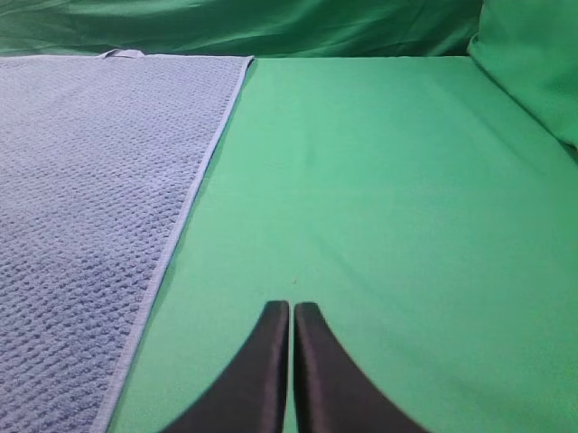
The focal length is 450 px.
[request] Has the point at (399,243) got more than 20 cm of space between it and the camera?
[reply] yes
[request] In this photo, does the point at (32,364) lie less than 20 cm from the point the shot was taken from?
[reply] no
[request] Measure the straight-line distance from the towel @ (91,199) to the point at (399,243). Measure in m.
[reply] ~0.270 m
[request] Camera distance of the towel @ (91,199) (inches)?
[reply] ~15.8 in
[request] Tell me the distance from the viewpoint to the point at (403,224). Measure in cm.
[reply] ~36.5 cm
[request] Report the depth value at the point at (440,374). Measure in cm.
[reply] ~25.8 cm
